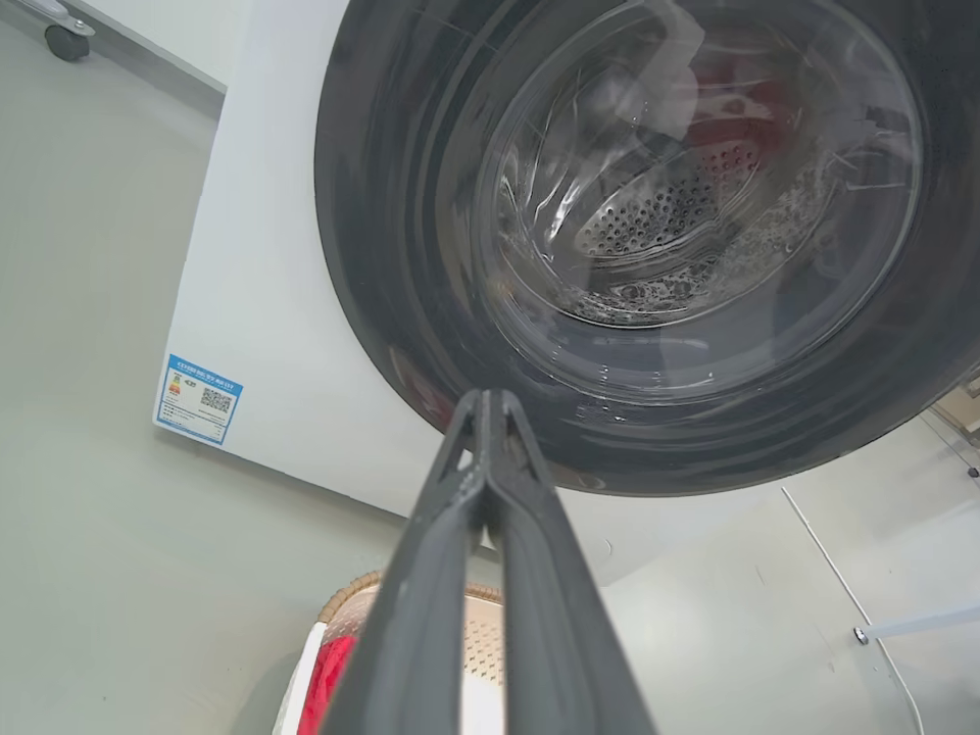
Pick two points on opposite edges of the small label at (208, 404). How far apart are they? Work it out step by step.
Real size ≈ 6.5 cm
Edges: (164, 387), (233, 414)
Size in the image = √((233 - 164)² + (414 - 387)²) = 74 px
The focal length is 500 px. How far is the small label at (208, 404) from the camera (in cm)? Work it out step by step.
Distance = focal length × real size / size in the image = 500 × 6.5 / 74 = 43.9 cm
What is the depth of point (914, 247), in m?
0.32
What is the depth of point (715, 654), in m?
0.75
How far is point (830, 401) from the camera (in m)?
0.38
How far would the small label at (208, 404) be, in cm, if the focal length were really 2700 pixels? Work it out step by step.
Distance = focal length × real size / size in the image = 2700 × 6.5 / 74 = 237.2 cm
